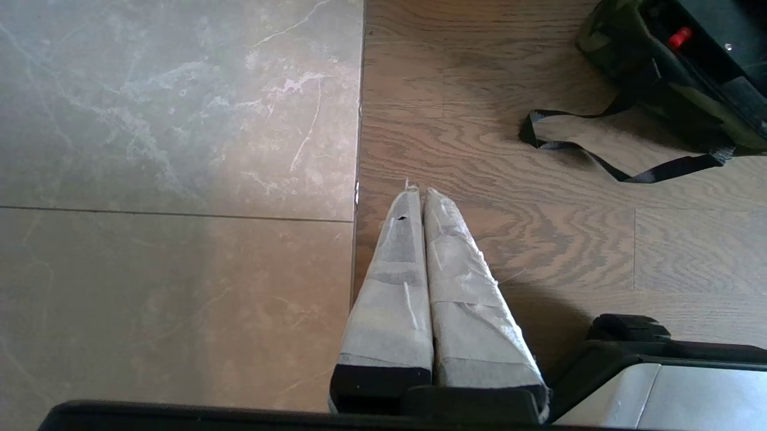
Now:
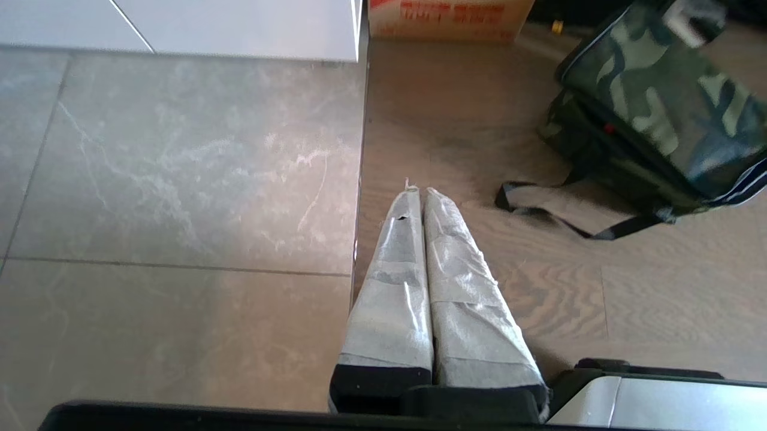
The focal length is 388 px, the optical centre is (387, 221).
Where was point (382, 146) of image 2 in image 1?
[386, 66]
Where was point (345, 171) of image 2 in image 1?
[342, 98]
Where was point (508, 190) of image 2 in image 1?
[535, 120]
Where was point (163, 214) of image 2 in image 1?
[136, 154]
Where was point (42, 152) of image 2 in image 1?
out of view
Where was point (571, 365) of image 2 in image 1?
[590, 318]
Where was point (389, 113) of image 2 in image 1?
[394, 22]
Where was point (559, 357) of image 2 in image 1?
[578, 307]
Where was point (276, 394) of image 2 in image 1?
[278, 346]
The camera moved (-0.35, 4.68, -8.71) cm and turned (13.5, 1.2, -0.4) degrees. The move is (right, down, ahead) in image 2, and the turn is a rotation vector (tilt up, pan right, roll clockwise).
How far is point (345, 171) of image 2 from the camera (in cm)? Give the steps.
In image 1: (342, 98)
Lens distortion: small
Without the rotation = (342, 98) rotated by (-13.5, -1.2, 0.4) degrees = (336, 193)
Shift in y = 193 - 171 = 22 px
Pixels from centre = 193 - 221 = -28 px
Depth = (focal length × move down - pixels from centre × move ahead) / shift = (388 × 4.68 - (-28) × (-8.71)) / 22 = (1815.84 - 243.88) / 22 = 1571.96 / 22 = 71.5 cm
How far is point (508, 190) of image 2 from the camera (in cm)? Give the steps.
In image 1: (535, 120)
Lens distortion: small
Without the rotation = (535, 120) rotated by (-13.5, -1.2, 0.4) degrees = (522, 215)
Shift in y = 215 - 190 = 25 px
Pixels from centre = 215 - 221 = -6 px
Depth = (focal length × move down - pixels from centre × move ahead) / shift = (388 × 4.68 - (-6) × (-8.71)) / 25 = (1815.84 - 52.26) / 25 = 1763.58 / 25 = 70.5 cm
